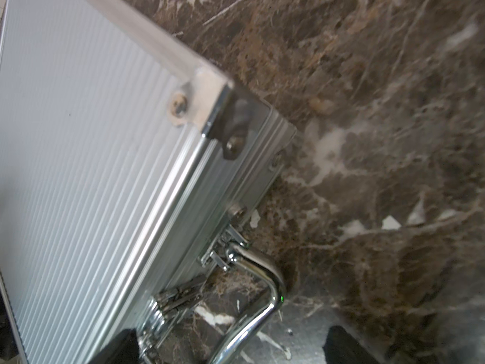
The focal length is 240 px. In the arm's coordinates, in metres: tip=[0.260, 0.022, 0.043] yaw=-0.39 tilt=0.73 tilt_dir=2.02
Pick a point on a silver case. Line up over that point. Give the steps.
Silver case: at (110, 186)
Where the gripper would land: (268, 309)
Offset right in the picture ≈ -0.045 m
Offset up in the picture ≈ 0.058 m
Picture right, in the arm's axes = (cos(yaw), sin(yaw)) = (cos(-0.39), sin(-0.39)) = (0.925, -0.380)
Picture up, in the arm's axes = (-sin(yaw), cos(yaw)) = (0.380, 0.925)
Move = offset right × picture right + offset up × picture up = -0.045 × (0.925, -0.380) + 0.058 × (0.380, 0.925) = (-0.020, 0.071) m
New position = tip + move = (0.260, 0.022) + (-0.020, 0.071) = (0.240, 0.093) m
Distance to move = √((-0.020)² + 0.071²) = 0.074 m
Lined up to begin with (within 0.02 m)? 0.074 ≥ 0.02, so no
